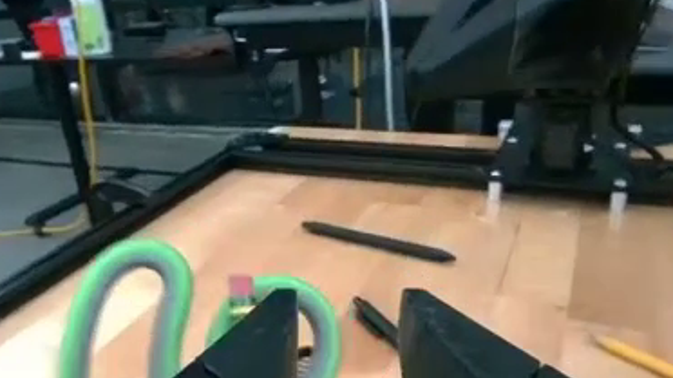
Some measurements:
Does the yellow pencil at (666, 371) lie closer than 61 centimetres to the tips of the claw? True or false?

True.

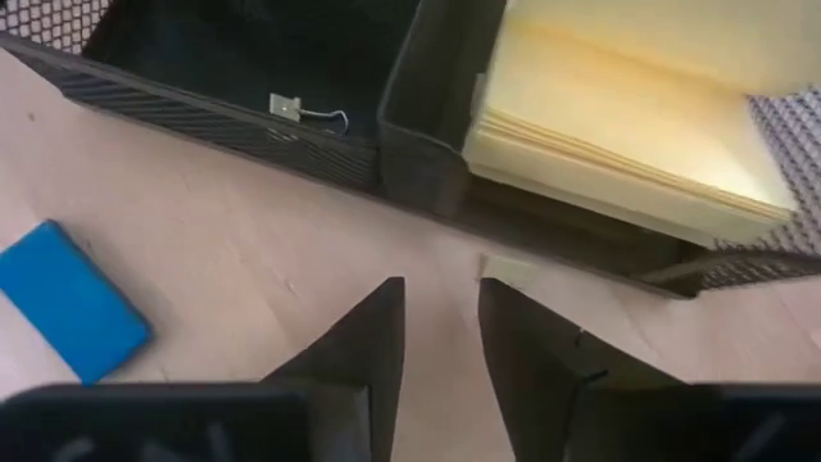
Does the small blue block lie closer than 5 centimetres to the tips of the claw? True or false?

False.

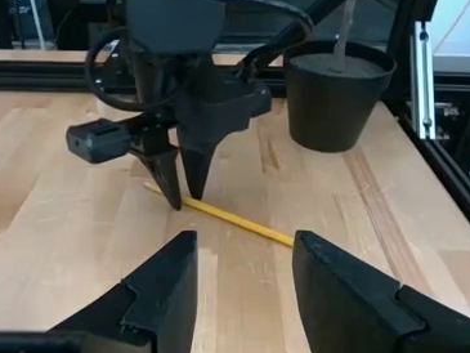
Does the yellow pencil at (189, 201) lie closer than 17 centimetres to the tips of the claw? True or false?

False.

